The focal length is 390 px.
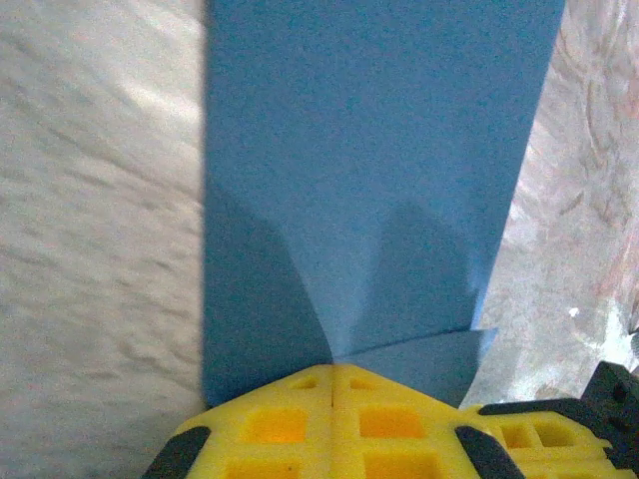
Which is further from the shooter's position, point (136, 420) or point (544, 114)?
point (544, 114)

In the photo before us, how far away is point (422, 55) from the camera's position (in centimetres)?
8.2

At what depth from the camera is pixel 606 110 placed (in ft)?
0.529

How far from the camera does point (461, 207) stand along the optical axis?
109 mm

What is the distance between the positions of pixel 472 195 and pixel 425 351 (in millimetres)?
48

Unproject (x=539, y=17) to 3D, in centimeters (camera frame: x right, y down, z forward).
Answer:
(5.9, -6.1, 10.7)

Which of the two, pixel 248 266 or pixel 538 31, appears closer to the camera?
pixel 248 266

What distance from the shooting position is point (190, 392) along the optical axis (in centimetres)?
7.0

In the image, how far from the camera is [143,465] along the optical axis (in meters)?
0.068

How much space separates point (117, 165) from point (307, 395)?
0.169ft

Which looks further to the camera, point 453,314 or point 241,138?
point 453,314

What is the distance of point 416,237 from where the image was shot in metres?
0.099

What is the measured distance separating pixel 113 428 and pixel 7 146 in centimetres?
4.5

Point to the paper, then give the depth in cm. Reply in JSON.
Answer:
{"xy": [369, 150], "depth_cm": 8.0}

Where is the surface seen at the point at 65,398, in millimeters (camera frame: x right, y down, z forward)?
(-38, 23, 56)

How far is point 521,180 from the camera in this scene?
130mm

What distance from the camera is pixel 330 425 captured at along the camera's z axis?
0.064m

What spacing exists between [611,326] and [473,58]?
0.307 m
